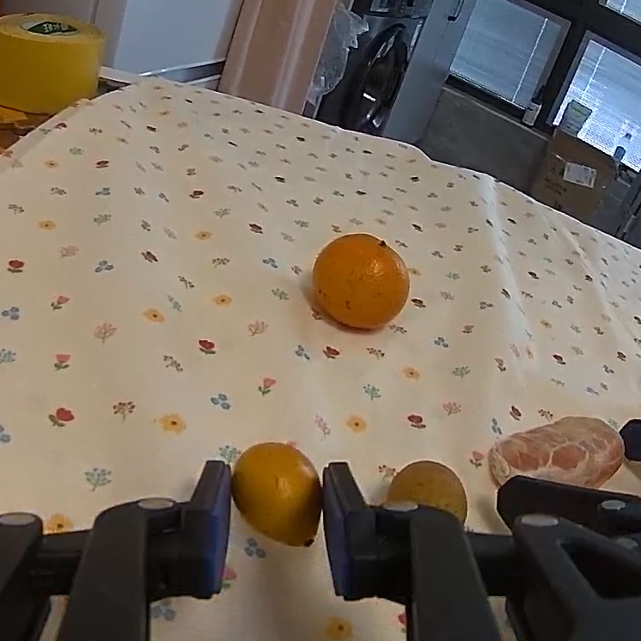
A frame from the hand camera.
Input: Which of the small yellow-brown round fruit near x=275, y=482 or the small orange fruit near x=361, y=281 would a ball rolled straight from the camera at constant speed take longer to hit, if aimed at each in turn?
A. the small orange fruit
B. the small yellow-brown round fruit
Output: A
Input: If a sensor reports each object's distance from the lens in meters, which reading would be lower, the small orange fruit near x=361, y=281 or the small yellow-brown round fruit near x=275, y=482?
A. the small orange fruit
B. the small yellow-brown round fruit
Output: B
